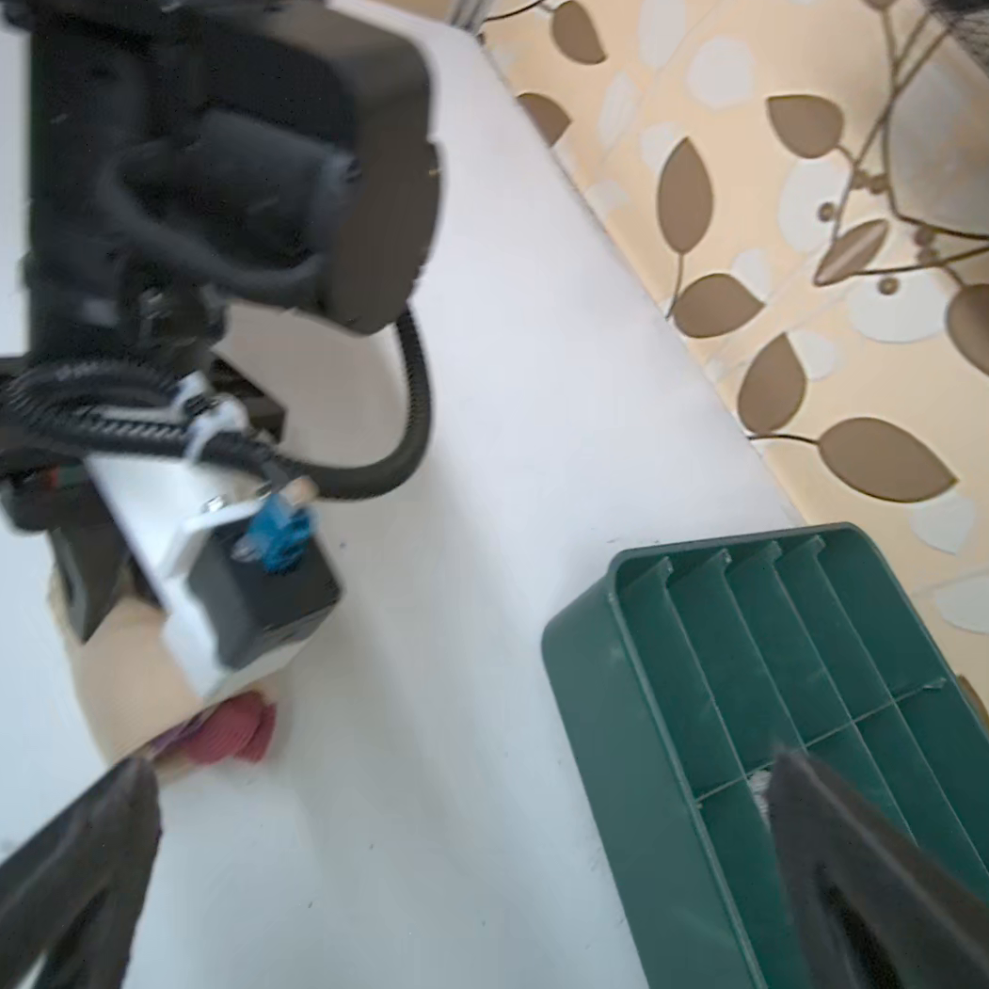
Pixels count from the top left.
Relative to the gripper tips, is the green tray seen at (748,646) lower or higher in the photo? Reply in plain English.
The green tray seen at (748,646) is higher in the photo.
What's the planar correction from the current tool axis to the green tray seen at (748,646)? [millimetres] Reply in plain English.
It's 178 millimetres right and 198 millimetres down in the gripper's frame.
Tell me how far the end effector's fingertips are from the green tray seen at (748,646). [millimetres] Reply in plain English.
353 millimetres in a straight line.
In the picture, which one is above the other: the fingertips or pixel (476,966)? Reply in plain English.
In the picture, the fingertips are above pixel (476,966).
